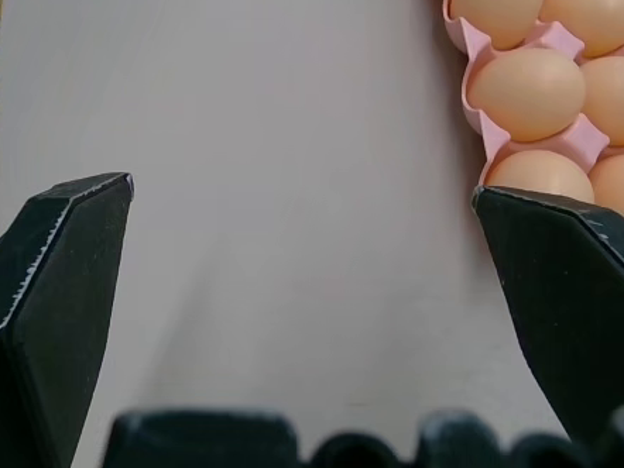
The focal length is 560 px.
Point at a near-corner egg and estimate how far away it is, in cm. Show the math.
Pixel: (530, 90)
Opposite edges: (493, 60), (571, 122)
Apparent span = √((571 − 493)² + (122 − 60)²) = 100 px
Actual span ≈ 4.0 cm
Depth = focal length × actual span ÷ apparent span = 560 × 4.0 ÷ 100 = 22.4 cm
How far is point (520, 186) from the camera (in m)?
0.21
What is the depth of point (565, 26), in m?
0.25
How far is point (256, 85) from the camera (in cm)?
24.6
